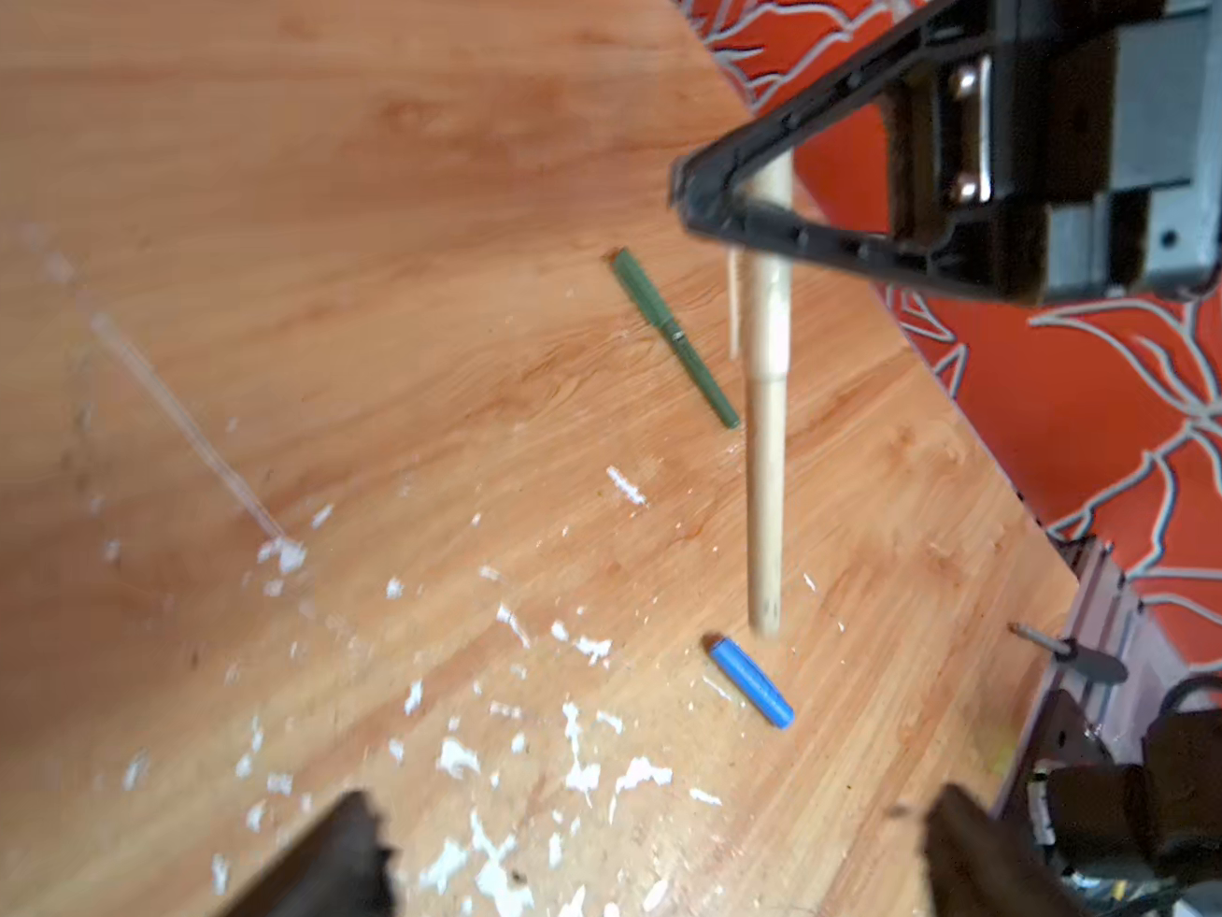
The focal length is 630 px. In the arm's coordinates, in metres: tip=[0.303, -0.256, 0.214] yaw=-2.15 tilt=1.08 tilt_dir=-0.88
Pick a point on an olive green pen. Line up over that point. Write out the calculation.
Olive green pen: pixel (677, 339)
Where the gripper would land: (393, 851)
Error right in the picture: about 0.130 m
Error up in the picture: about 0.280 m
Picture right, in the arm's axes = (cos(yaw), sin(yaw)) = (cos(-2.15), sin(-2.15)) = (-0.547, -0.837)
Picture up, in the arm's axes = (-sin(yaw), cos(yaw)) = (0.837, -0.547)
Move = error right * picture right + error up * picture up = 0.130 * (-0.547, -0.837) + 0.280 * (0.837, -0.547) = (0.163, -0.262) m
Goal = tip + move = (0.303, -0.256) + (0.163, -0.262) = (0.466, -0.518) m
Distance to move = sqrt(0.163^2 + (-0.262)^2) = 0.309 m
Lined up before the move (within 0.02 m)? 0.309 >= 0.02, so no
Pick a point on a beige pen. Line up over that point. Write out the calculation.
Beige pen: pixel (765, 466)
Where the gripper would land: (393, 851)
Error right in the picture: about 0.061 m
Error up in the picture: about 0.091 m
Picture right, in the arm's axes = (cos(yaw), sin(yaw)) = (cos(-2.15), sin(-2.15)) = (-0.547, -0.837)
Picture up, in the arm's axes = (-sin(yaw), cos(yaw)) = (0.837, -0.547)
Move = error right * picture right + error up * picture up = 0.061 * (-0.547, -0.837) + 0.091 * (0.837, -0.547) = (0.043, -0.101) m
Goal = tip + move = (0.303, -0.256) + (0.043, -0.101) = (0.346, -0.357) m
Distance to move = sqrt(0.043^2 + (-0.101)^2) = 0.110 m
Lined up before the move (within 0.02 m)? 0.110 >= 0.02, so no
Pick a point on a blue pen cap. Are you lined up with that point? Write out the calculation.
Blue pen cap: pixel (751, 681)
Where the gripper would land: (393, 851)
Error right in the picture: about 0.172 m
Error up in the picture: about 0.074 m
Picture right, in the arm's axes = (cos(yaw), sin(yaw)) = (cos(-2.15), sin(-2.15)) = (-0.547, -0.837)
Picture up, in the arm's axes = (-sin(yaw), cos(yaw)) = (0.837, -0.547)
Move = error right * picture right + error up * picture up = 0.172 * (-0.547, -0.837) + 0.074 * (0.837, -0.547) = (-0.032, -0.184) m
Goal = tip + move = (0.303, -0.256) + (-0.032, -0.184) = (0.271, -0.440) m
Distance to move = sqrt((-0.032)^2 + (-0.184)^2) = 0.187 m
Lined up (within 0.02 m)? 0.187 >= 0.02, so no
